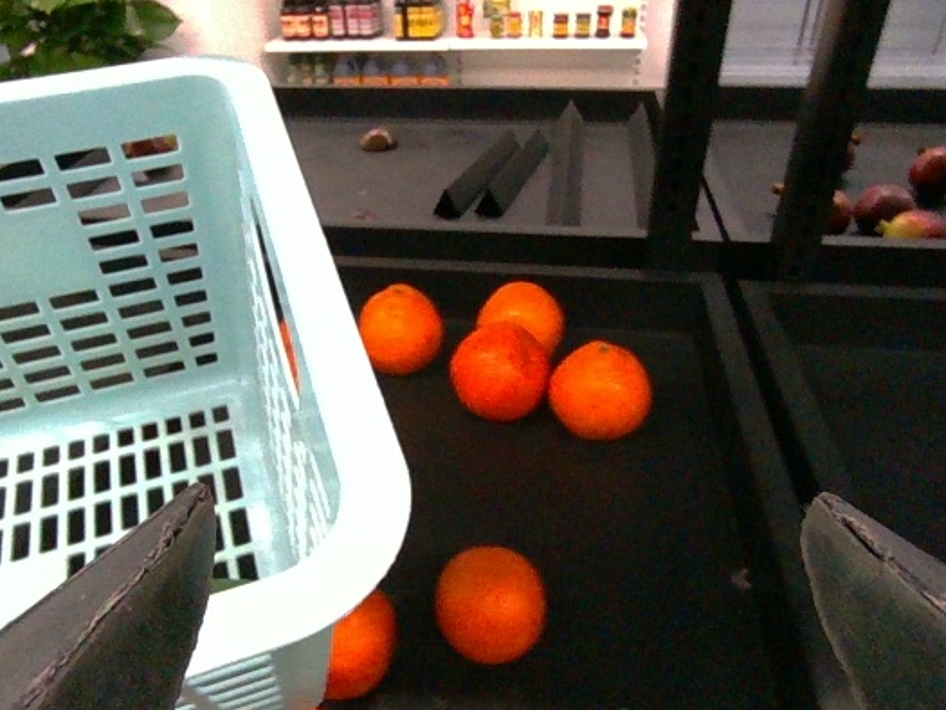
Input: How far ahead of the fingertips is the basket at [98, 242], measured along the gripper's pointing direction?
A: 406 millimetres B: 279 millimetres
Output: B
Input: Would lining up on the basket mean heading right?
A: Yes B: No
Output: B
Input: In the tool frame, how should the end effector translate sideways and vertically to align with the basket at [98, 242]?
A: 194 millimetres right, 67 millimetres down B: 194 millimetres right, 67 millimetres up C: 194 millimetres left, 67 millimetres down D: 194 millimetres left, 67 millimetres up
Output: C
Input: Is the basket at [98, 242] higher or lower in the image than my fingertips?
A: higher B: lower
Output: A
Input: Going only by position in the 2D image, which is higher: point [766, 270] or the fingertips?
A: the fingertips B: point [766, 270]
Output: B
